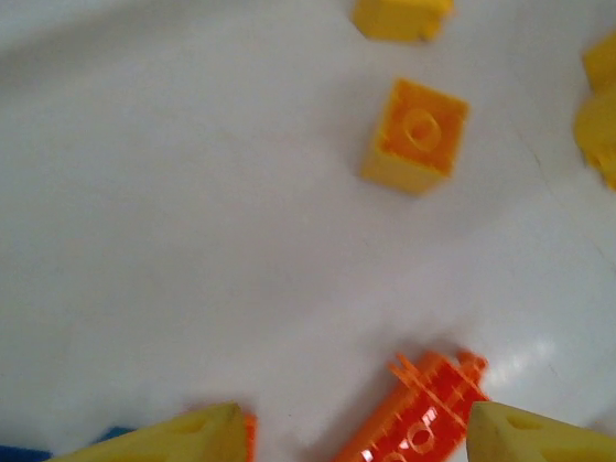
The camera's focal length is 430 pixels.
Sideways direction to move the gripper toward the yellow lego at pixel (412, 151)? right
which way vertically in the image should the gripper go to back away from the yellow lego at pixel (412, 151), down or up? down
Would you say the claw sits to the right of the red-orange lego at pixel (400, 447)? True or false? false
